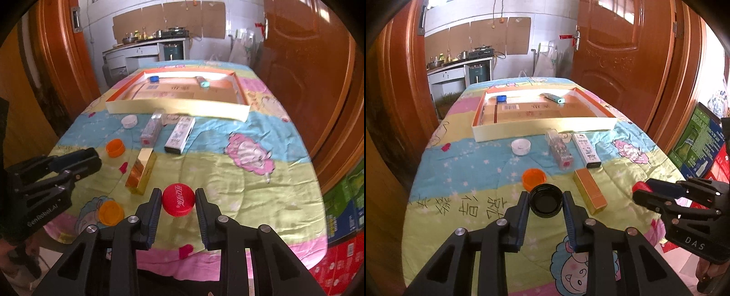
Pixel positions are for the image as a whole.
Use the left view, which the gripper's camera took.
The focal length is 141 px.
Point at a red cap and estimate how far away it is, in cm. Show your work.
Position in the image: (178, 200)
Edge pixels: (178, 182), (178, 217)
Apparent size = 217 - 182 = 35 px
True size ≈ 3.1 cm
Depth = focal length * true size / apparent size = 141 * 3.1 / 35 = 12.5 cm
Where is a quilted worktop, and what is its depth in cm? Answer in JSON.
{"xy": [227, 172], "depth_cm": 17.1}
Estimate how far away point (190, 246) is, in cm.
11.9
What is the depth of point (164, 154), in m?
0.20
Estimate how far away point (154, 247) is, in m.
0.12
